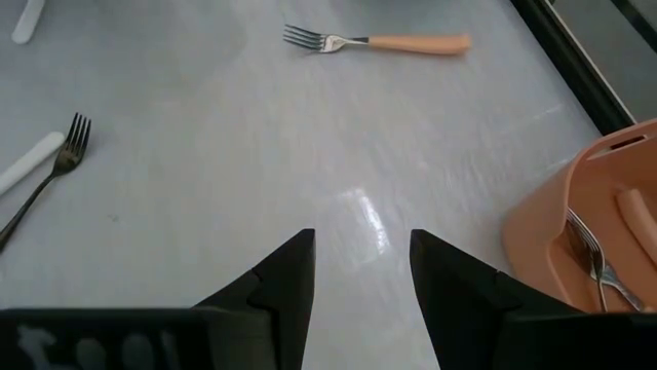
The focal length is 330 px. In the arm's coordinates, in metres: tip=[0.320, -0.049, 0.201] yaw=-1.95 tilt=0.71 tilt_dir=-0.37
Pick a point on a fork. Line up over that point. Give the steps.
Fork: pixel (448, 45)
Going straight down, the gripper lands at: (345, 286)
Gap right in the picture: about 0.117 m
Gap up in the picture: about 0.252 m
Picture right, in the arm's axes = (cos(yaw), sin(yaw)) = (cos(-1.95), sin(-1.95)) = (-0.370, -0.929)
Picture up, in the arm's axes = (-sin(yaw), cos(yaw)) = (0.929, -0.370)
Move = gap right * picture right + gap up * picture up = 0.117 * (-0.370, -0.929) + 0.252 * (0.929, -0.370) = (0.191, -0.202) m
New position = tip + move = (0.320, -0.049) + (0.191, -0.202) = (0.511, -0.251) m
Length of the move = sqrt(0.191^2 + (-0.202)^2) = 0.278 m
Lined up already (within 0.02 m)? 0.278 >= 0.02, so no
